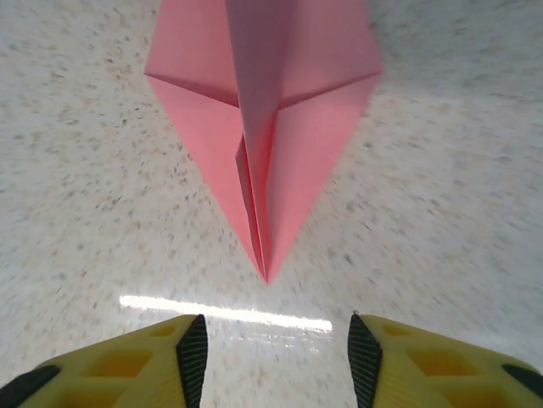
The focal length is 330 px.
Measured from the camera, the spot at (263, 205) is 18.6 cm away.
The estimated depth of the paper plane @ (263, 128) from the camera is 16.9 cm.
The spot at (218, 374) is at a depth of 22.8 cm.
